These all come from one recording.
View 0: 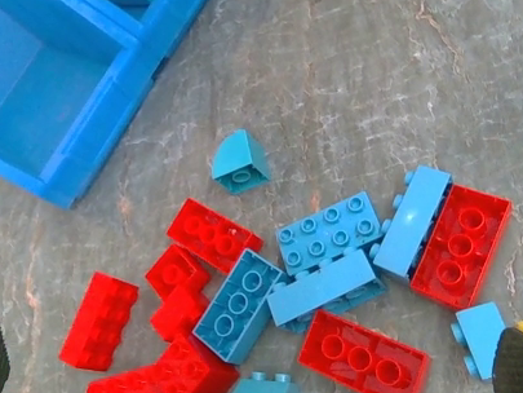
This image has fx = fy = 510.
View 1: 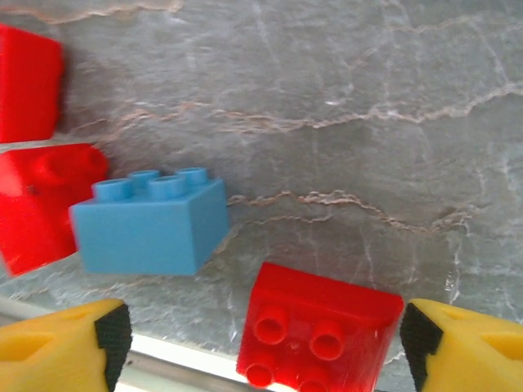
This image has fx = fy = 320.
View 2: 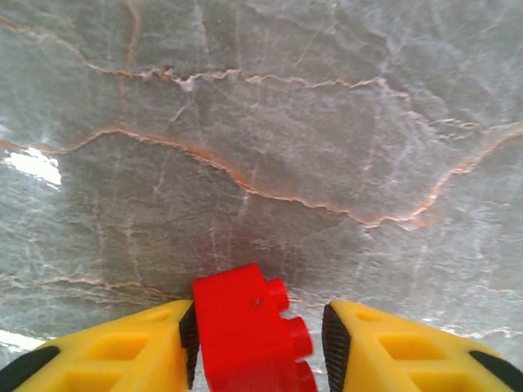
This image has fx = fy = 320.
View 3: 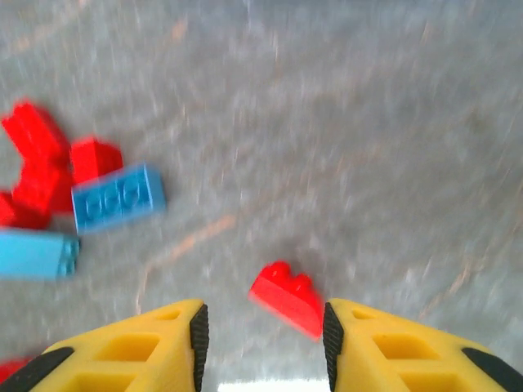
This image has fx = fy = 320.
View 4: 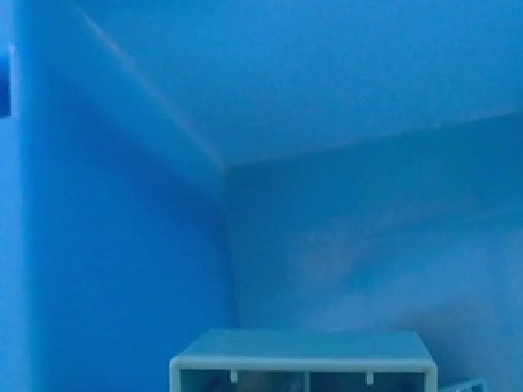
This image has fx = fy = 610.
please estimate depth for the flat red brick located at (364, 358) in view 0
Approximately 283 mm.
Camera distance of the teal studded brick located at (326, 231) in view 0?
Approximately 318 mm.
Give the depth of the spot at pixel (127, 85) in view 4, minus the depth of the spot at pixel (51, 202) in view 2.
80 mm.
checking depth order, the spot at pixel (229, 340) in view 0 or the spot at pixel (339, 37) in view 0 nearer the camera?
The spot at pixel (229, 340) in view 0.
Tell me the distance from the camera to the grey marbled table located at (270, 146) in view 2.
Approximately 82 mm.
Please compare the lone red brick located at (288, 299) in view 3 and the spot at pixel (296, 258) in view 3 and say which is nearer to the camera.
The lone red brick located at (288, 299) in view 3.
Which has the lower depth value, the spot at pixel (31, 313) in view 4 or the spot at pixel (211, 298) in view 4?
The spot at pixel (31, 313) in view 4.
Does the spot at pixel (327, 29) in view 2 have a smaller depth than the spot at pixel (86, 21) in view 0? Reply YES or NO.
YES.
